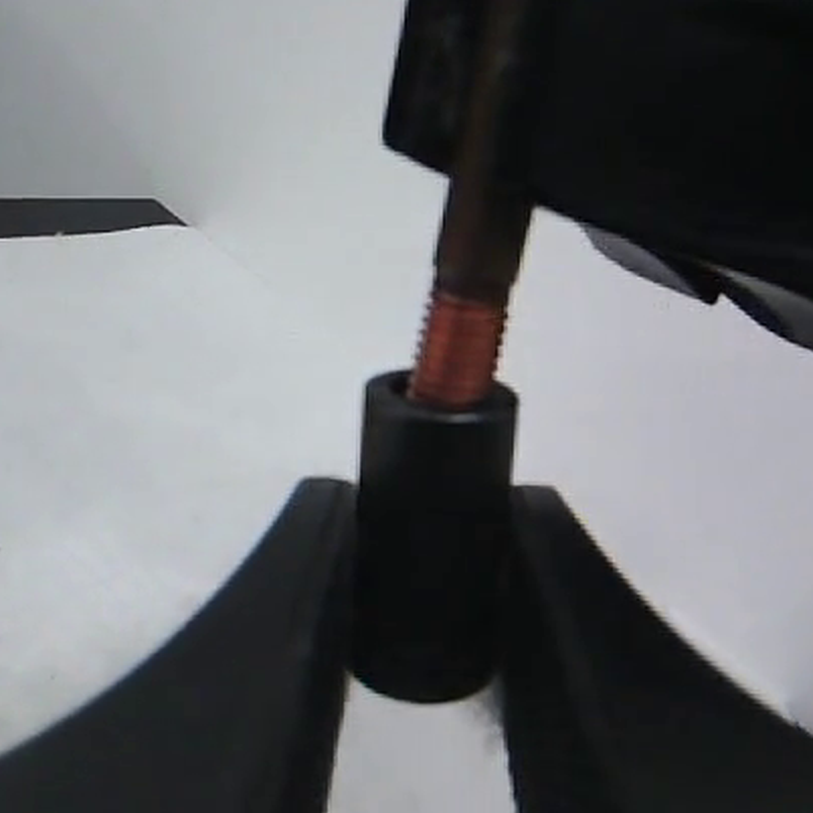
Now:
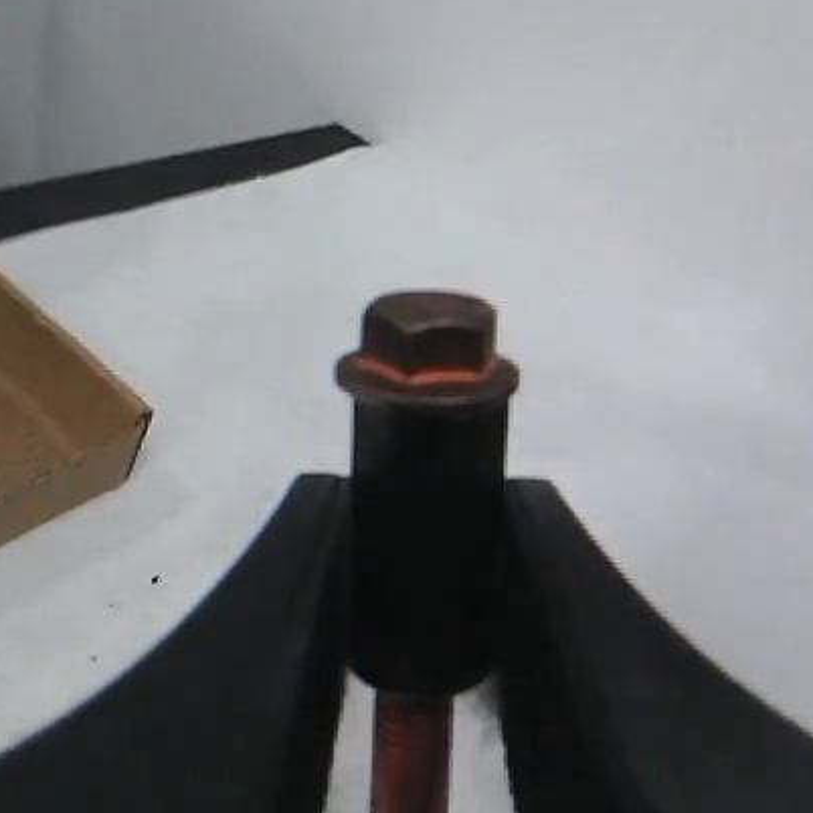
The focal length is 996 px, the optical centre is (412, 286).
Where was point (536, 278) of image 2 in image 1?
[331, 372]
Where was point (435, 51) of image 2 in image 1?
[260, 139]
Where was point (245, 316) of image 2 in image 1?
[14, 365]
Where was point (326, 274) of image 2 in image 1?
[113, 336]
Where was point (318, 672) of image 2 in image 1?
on the gripper
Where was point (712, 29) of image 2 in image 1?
hidden
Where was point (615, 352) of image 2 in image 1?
hidden
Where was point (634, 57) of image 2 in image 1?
hidden
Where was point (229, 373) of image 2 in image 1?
out of view
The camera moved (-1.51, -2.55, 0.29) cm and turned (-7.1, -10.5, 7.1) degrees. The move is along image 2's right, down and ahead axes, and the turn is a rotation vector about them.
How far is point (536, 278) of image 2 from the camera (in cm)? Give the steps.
Same point in image 1: (331, 372)
Lens distortion: small
Without the rotation = (331, 372) rotated by (7.1, 10.5, -7.1) degrees = (517, 246)
Parallax in y = 246 − 278 = -32 px
Pixels from centre = 246 − 286 = -40 px
Depth = (focal length × move down − pixels from centre × move ahead) / parallax = (996 × (-2.55) − (-40) × 0.29) / (-32) = (-2539.8 − (-11.6)) / (-32) = -2528.2 / (-32) = 79.0 cm
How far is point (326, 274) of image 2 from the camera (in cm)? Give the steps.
Same point in image 1: (113, 336)
Lens distortion: small
Without the rotation = (113, 336) rotated by (7.1, 10.5, -7.1) degrees = (304, 237)
Parallax in y = 237 − 274 = -37 px
Pixels from centre = 237 − 286 = -49 px
Depth = (focal length × move down − pixels from centre × move ahead) / parallax = (996 × (-2.55) − (-49) × 0.29) / (-37) = (-2539.8 − (-14.21)) / (-37) = -2525.59 / (-37) = 68.3 cm
